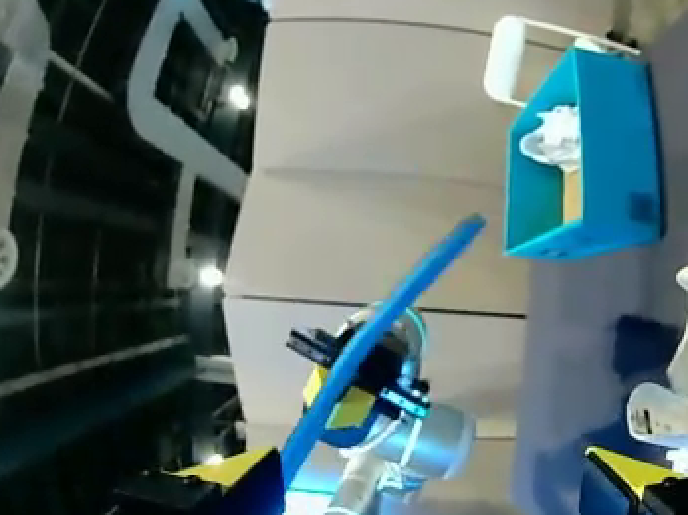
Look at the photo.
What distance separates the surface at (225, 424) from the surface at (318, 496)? ~5.12 m
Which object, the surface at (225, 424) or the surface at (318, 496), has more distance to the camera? The surface at (225, 424)
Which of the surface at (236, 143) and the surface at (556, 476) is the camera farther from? The surface at (236, 143)
